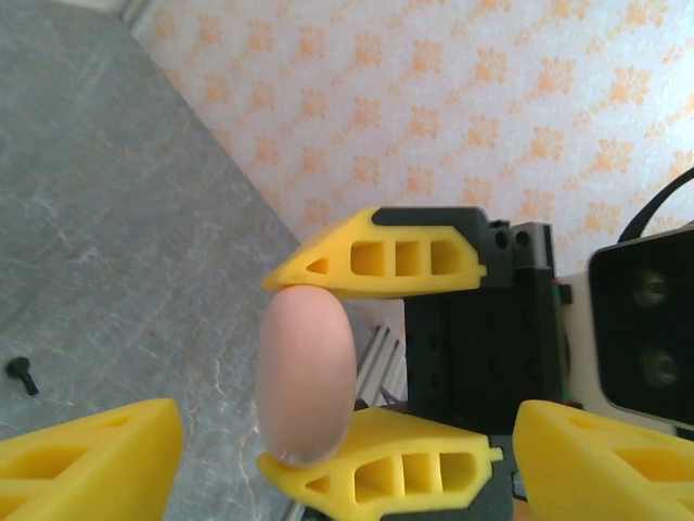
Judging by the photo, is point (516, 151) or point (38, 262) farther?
point (516, 151)

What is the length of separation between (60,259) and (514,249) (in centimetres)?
42.0

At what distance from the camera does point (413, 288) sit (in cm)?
12.6

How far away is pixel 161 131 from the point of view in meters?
0.63

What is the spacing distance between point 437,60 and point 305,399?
0.65 meters

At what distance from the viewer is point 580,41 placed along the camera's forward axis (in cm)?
57.9

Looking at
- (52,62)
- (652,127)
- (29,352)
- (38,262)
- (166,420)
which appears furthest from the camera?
(652,127)

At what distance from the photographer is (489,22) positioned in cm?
60.1

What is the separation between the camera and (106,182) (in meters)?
0.50

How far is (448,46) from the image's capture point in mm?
627

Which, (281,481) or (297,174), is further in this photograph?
(297,174)

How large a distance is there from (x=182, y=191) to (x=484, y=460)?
1.848 ft

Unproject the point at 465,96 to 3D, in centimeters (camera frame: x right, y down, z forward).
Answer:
(18.8, -25.1, 64.3)

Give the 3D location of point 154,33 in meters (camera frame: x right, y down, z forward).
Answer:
(-0.336, -0.410, 0.759)

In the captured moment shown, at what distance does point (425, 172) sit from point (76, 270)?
0.51 m

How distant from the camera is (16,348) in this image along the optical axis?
34.0cm

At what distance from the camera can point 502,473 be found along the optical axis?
0.12 meters

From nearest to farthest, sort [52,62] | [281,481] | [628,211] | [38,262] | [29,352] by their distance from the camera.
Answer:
[281,481], [29,352], [38,262], [52,62], [628,211]

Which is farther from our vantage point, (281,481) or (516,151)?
(516,151)

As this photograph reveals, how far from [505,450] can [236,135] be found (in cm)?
75.4

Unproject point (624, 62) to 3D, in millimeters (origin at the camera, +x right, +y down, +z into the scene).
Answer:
(384, -271, 574)

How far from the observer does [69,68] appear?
1.834ft

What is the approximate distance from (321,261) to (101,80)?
627mm
